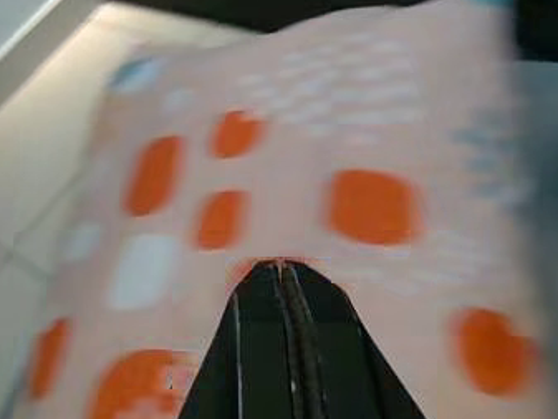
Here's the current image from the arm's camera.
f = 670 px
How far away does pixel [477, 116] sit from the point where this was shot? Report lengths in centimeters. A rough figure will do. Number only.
43
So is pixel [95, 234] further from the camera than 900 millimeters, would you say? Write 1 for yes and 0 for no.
0
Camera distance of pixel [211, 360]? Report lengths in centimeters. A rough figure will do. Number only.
9
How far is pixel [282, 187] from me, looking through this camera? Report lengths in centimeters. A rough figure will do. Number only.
40
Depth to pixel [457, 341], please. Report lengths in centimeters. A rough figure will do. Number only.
33
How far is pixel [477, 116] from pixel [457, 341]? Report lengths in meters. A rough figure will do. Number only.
0.16
